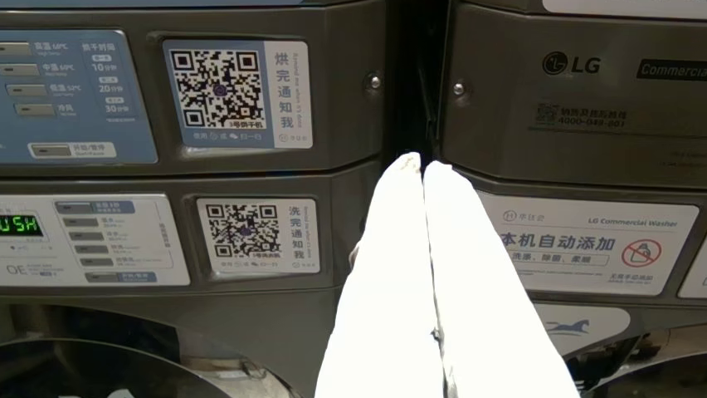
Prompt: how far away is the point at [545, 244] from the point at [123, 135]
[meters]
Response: Approximately 0.361 m.

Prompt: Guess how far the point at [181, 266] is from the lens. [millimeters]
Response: Approximately 510 mm.

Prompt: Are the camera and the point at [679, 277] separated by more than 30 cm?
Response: Yes.

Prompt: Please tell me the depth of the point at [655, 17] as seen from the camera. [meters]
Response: Approximately 0.354 m.

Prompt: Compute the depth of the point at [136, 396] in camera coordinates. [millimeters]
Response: Approximately 672 mm.

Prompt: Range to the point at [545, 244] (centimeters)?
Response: Approximately 48.1 cm.

